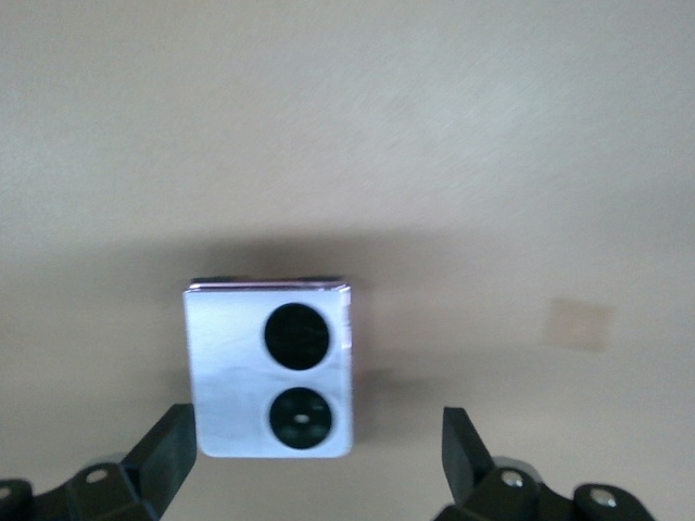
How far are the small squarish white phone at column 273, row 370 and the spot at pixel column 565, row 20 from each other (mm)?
Around 195 mm
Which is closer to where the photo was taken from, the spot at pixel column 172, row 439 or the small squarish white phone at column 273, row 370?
The spot at pixel column 172, row 439
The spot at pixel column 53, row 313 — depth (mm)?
Around 211 mm
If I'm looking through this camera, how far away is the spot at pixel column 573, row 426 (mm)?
Around 211 mm
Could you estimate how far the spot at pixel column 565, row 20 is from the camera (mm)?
Around 182 mm
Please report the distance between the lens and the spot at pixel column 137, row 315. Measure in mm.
Around 209 mm
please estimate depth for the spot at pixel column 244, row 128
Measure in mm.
Around 193 mm
